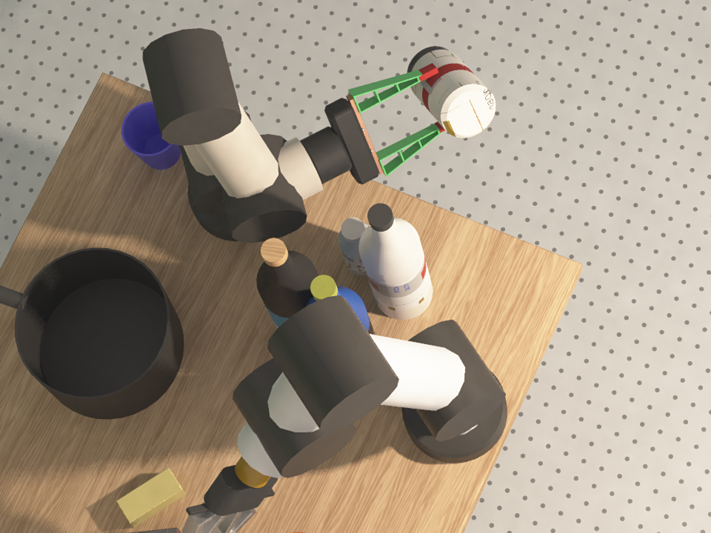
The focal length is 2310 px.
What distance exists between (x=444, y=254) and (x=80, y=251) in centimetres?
47.2

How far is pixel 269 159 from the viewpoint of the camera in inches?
111.52

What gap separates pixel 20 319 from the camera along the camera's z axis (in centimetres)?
294.0

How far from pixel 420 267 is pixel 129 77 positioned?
112.6 cm

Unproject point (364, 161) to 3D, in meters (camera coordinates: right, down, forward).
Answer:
(0.011, -0.132, 2.906)

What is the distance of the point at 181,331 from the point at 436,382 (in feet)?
1.537

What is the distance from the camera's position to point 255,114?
378.7 cm

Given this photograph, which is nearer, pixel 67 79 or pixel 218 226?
pixel 218 226

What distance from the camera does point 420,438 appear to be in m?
2.902

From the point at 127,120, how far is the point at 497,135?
2.859 feet

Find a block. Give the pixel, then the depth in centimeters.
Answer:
(150,497), 292.4 centimeters

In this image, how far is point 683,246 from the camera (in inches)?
143.06

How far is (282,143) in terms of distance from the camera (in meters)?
2.885

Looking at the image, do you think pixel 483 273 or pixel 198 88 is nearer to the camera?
pixel 198 88

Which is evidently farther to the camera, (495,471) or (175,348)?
(495,471)

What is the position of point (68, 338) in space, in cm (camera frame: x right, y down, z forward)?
(-37.7, 9.5, 303.0)

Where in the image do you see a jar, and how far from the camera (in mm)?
(453, 93), 2850 mm

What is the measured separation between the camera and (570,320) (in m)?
3.617

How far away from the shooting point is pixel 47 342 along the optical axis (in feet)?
9.946
